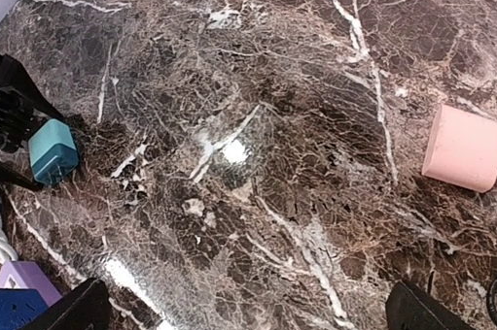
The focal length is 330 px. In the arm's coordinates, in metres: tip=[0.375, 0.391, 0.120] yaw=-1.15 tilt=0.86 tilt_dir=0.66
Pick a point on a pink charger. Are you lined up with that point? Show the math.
Pink charger: at (464, 150)
Going straight down, the gripper lands at: (297, 282)
Error right in the picture ~ 0.103 m
Error up in the picture ~ 0.063 m
Picture right, in the arm's axes = (cos(yaw), sin(yaw)) = (cos(-1.15), sin(-1.15)) = (0.408, -0.913)
Picture up, in the arm's axes = (-sin(yaw), cos(yaw)) = (0.913, 0.408)
Move = error right * picture right + error up * picture up = 0.103 * (0.408, -0.913) + 0.063 * (0.913, 0.408) = (0.100, -0.068) m
Goal = tip + move = (0.375, 0.391) + (0.100, -0.068) = (0.475, 0.323) m
Distance to move = sqrt(0.100**2 + (-0.068)**2) = 0.121 m
Lined up (within 0.02 m)? 0.121 >= 0.02, so no
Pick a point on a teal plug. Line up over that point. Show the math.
Teal plug: at (53, 153)
Going straight down, the gripper lands at: (297, 282)
Error right in the picture ~ -0.191 m
Error up in the picture ~ 0.091 m
Picture right, in the arm's axes = (cos(yaw), sin(yaw)) = (cos(-1.15), sin(-1.15)) = (0.408, -0.913)
Picture up, in the arm's axes = (-sin(yaw), cos(yaw)) = (0.913, 0.408)
Move = error right * picture right + error up * picture up = -0.191 * (0.408, -0.913) + 0.091 * (0.913, 0.408) = (0.005, 0.212) m
Goal = tip + move = (0.375, 0.391) + (0.005, 0.212) = (0.380, 0.603) m
Distance to move = sqrt(0.005**2 + 0.212**2) = 0.212 m
Lined up before moving (within 0.02 m)? 0.212 >= 0.02, so no
